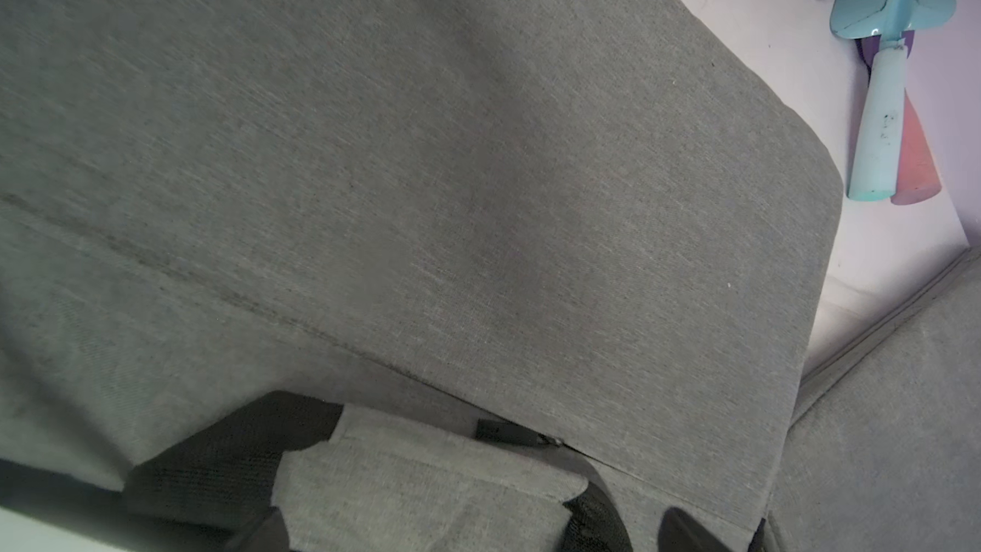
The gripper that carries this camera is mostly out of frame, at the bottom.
**Question:** Compute the left/right, up/down and forward/back components of the move to the handle at <872, 181>, in the hand frame. Answer in mm. Roughly is fine. Don't use digits.
**Answer:** three hundred seven millimetres right, forty-nine millimetres up, two hundred forty millimetres forward

**Question:** Along the direction of approach, how far does the grey fabric at <890, 508> lie ahead of the tips? Answer in mm. Roughly is fine. Don't use digits.
**Answer:** one hundred seven millimetres

**Question:** What lateral correction lines the TCP up with the grey fabric at <890, 508>? Answer in mm. Roughly is fine. Don't use digits.
**Answer:** two hundred seventy-nine millimetres right

